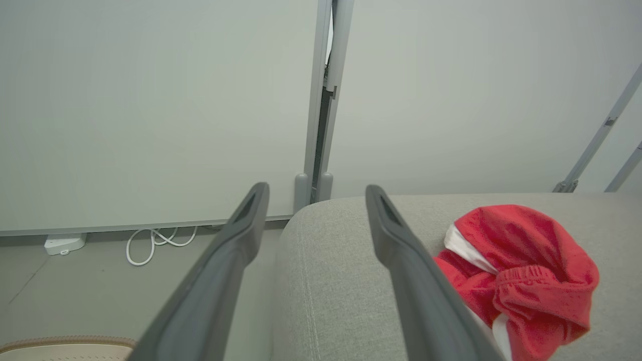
Kindly provide the distance between the spot at pixel column 403, row 76 and the spot at pixel column 575, row 183. I need it in inches. Number only.
40.0
Would you say the spot at pixel column 440, row 53 is behind the spot at pixel column 575, row 183, depth-wise, from the camera's view?
No.
In this picture, how far from the camera is the spot at pixel column 213, row 84? I need it in inches. Number only.
22.0
